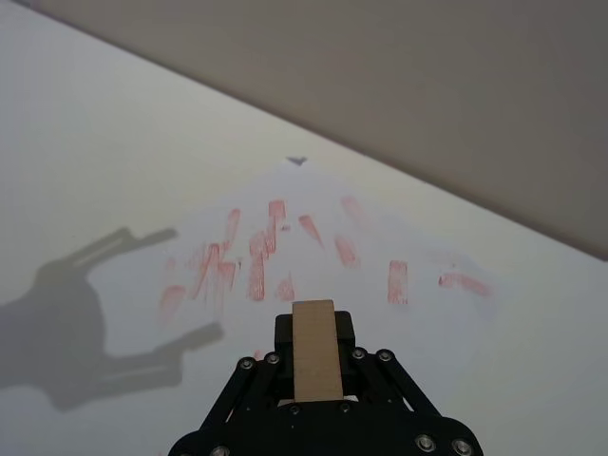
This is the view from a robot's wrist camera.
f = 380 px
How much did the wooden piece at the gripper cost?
The photo can't tell me what it cost.
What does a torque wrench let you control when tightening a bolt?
How much turning force is applied
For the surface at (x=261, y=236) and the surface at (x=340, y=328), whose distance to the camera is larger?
the surface at (x=261, y=236)
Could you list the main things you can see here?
Black gripper, wooden block, marked paper, white surface, shadow
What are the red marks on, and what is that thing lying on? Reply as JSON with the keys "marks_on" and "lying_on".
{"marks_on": "white paper", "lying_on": "white surface"}
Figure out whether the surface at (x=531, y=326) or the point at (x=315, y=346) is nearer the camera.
the point at (x=315, y=346)
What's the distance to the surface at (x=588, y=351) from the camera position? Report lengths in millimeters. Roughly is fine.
220 mm
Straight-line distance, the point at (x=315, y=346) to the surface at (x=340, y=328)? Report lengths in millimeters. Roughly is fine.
14 mm
